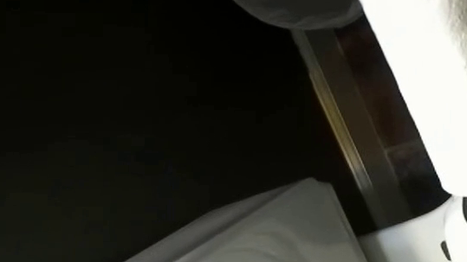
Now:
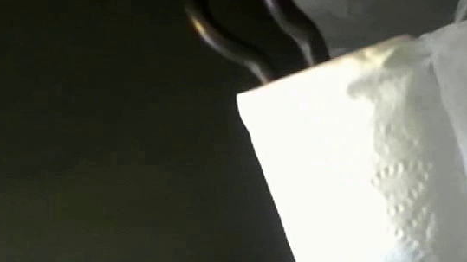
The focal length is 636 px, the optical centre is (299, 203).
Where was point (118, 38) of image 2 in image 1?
[87, 14]
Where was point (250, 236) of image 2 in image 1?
[222, 181]
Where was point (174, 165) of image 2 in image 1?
[151, 124]
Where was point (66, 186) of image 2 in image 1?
[67, 147]
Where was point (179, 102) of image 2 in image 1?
[146, 68]
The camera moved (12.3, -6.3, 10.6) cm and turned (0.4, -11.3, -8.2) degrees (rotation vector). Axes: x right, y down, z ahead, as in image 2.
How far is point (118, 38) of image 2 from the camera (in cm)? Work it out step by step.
Match in image 1: (87, 14)
Lens distortion: small
With the camera's turn undone = (87, 14) rotated by (-0.4, 11.3, 8.2) degrees = (246, 8)
Parallax in x = 246 - 118 = 128 px
Pixels from centre = 246 - 299 = -53 px
Depth = (focal length * move right - pixels from centre * move ahead) / parallax = (636 * 12.3 - (-53) * 10.6) / 128 = (7822.8 - (-561.8)) / 128 = 8384.6 / 128 = 65.5 cm
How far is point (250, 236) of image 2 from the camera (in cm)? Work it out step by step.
Match in image 1: (222, 181)
Lens distortion: small
With the camera's turn undone = (222, 181) rotated by (-0.4, 11.3, 8.2) degrees = (351, 184)
Parallax in x = 351 - 250 = 101 px
Pixels from centre = 351 - 299 = 52 px
Depth = (focal length * move right - pixels from centre * move ahead) / parallax = (636 * 12.3 - 52 * 10.6) / 101 = (7822.8 - 551.2) / 101 = 7271.6 / 101 = 72.0 cm
